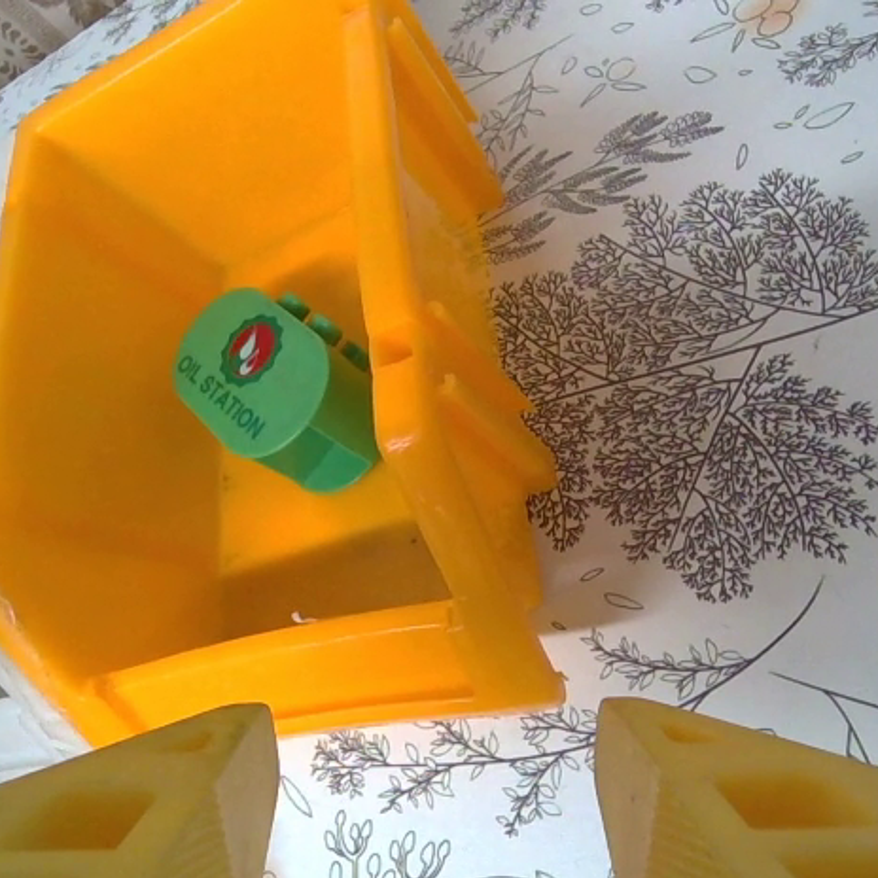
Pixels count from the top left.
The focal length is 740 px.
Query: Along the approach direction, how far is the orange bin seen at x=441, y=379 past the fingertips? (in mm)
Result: 51 millimeters from the fingertips.
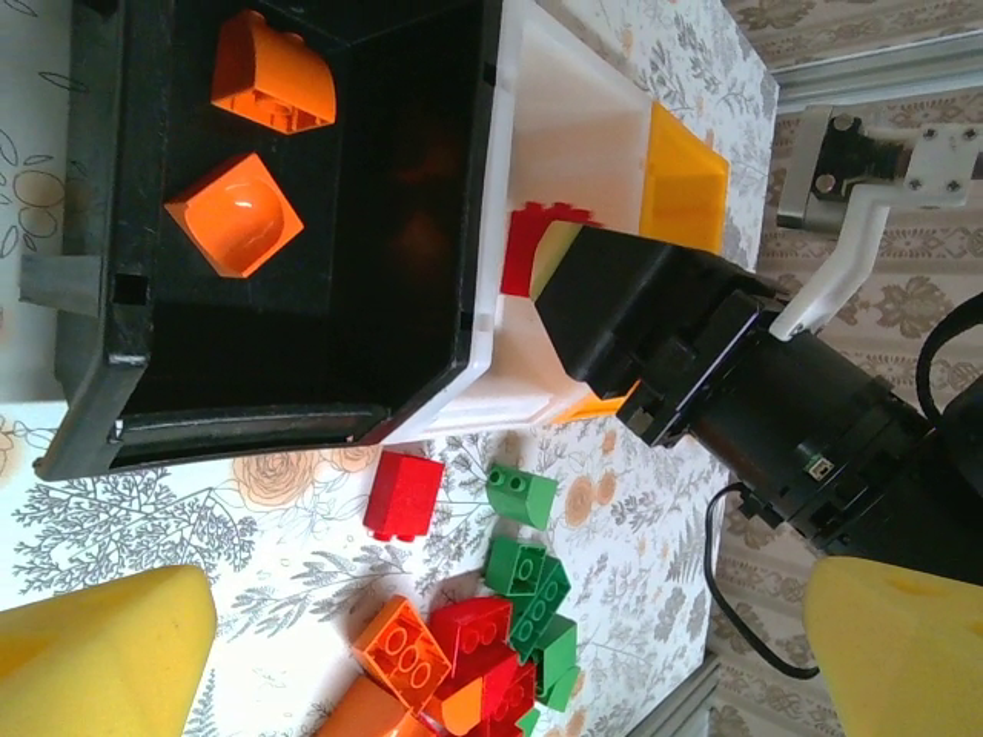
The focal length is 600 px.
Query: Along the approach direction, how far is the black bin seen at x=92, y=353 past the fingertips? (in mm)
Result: 57 millimeters from the fingertips.
